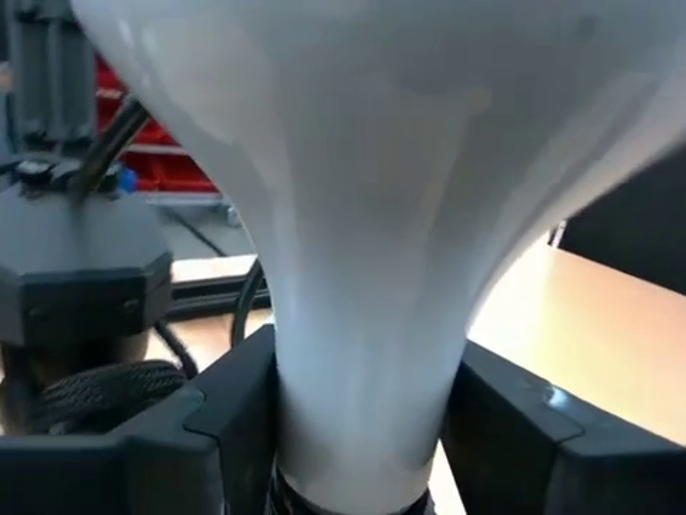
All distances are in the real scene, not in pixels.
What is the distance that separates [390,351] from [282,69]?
0.04 meters

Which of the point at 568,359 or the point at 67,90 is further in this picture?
the point at 568,359

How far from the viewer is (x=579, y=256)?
1.25m

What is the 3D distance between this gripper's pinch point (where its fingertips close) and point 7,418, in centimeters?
14.6

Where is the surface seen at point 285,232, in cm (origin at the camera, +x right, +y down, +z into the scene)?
(-0.8, -0.4, 6.5)

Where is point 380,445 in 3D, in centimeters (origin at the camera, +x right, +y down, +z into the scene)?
(0.6, 3.3, 8.1)

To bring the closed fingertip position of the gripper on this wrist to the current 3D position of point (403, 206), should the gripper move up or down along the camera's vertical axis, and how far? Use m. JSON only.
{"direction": "up", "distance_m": 0.025}

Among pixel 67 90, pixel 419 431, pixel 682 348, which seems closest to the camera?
pixel 419 431

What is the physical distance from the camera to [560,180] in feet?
0.20

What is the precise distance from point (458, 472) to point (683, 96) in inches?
2.74

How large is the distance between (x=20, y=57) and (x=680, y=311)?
44.79 inches

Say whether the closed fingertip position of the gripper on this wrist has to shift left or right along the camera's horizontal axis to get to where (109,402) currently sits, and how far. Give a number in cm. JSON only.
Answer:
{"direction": "left", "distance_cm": 7.9}

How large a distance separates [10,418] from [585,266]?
120.8 centimetres

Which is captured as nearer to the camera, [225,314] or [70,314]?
[70,314]

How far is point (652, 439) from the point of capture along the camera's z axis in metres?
0.06

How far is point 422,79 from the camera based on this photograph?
49 millimetres

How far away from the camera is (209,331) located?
1.766 ft

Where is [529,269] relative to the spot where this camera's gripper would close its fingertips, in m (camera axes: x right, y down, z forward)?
(0.395, 0.007, 0.909)

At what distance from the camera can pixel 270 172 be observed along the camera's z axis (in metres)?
0.06

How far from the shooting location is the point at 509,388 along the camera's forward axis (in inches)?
2.92

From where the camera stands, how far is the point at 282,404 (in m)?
0.09

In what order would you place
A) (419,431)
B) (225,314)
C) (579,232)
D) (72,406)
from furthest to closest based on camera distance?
(579,232)
(225,314)
(72,406)
(419,431)

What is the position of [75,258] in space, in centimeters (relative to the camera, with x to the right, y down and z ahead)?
(-9.1, 0.0, 15.1)

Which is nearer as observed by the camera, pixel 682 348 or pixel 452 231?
pixel 452 231

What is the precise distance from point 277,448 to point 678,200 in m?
1.27

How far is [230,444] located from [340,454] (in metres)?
0.03

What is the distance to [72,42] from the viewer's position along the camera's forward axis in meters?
0.21
